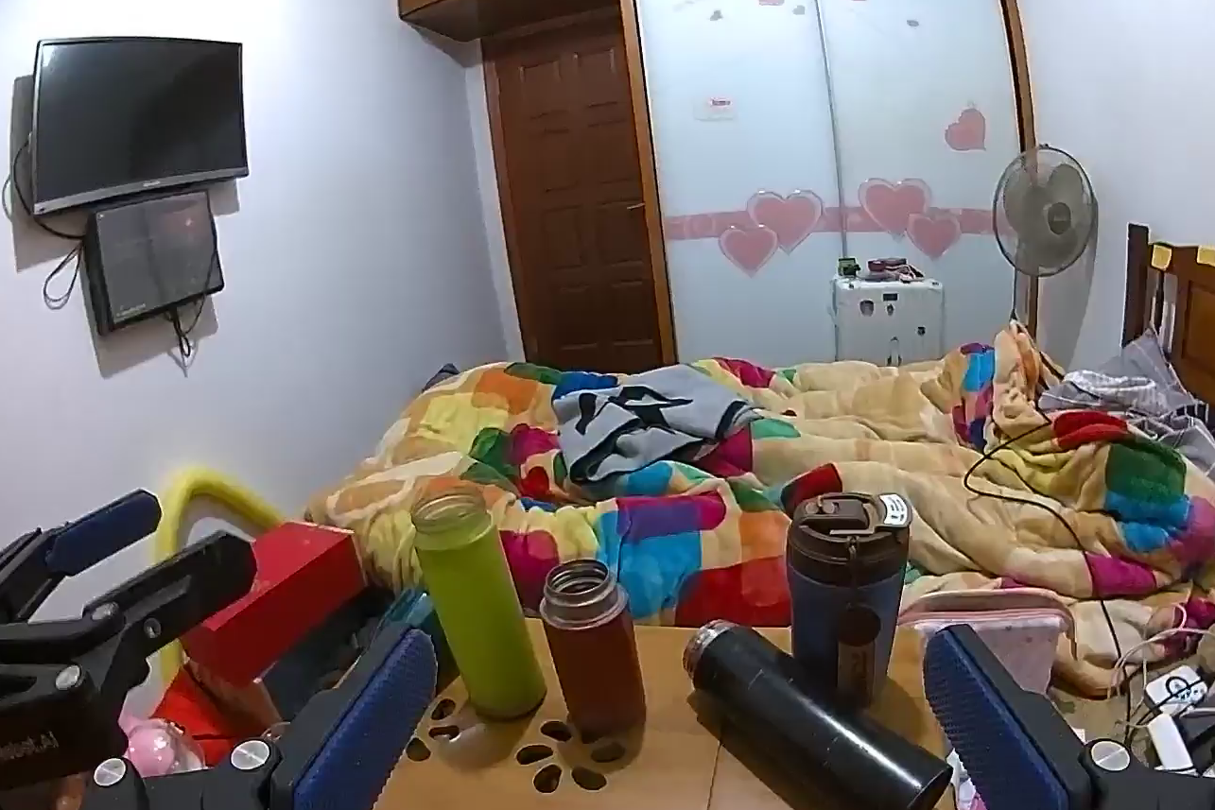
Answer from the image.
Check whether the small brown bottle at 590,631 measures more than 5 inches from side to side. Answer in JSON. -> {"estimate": false}
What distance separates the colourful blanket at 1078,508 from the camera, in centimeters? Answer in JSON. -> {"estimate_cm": 69.6}
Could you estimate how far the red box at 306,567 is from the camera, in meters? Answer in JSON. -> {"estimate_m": 0.663}
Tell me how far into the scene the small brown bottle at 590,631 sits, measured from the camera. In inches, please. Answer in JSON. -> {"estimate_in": 14.4}
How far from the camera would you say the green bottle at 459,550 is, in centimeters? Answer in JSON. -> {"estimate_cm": 36.9}
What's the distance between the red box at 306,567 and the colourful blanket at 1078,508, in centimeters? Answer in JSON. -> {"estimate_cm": 107.6}
